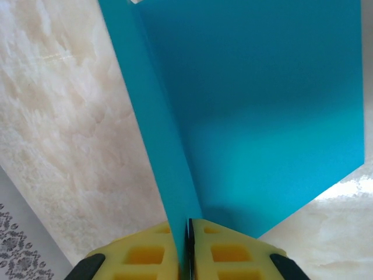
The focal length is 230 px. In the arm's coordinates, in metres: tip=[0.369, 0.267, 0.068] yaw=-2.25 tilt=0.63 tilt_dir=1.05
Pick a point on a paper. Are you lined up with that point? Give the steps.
Paper: at (262, 117)
Where the gripper would land, going straight down: (240, 167)
Gap right in the picture ~ 0.007 m
Gap up in the picture ~ 0.033 m
Picture right, in the arm's axes = (cos(yaw), sin(yaw)) = (cos(-2.25), sin(-2.25)) = (-0.628, -0.778)
Picture up, in the arm's axes = (-sin(yaw), cos(yaw)) = (0.778, -0.628)
Move = gap right * picture right + gap up * picture up = 0.007 * (-0.628, -0.778) + 0.033 * (0.778, -0.628) = (0.021, -0.026) m
Target = tip + move = (0.369, 0.267) + (0.021, -0.026) = (0.390, 0.241) m
Length of the move = sqrt(0.021**2 + (-0.026)**2) = 0.033 m
Lined up (within 0.02 m)? 0.033 >= 0.02, so no
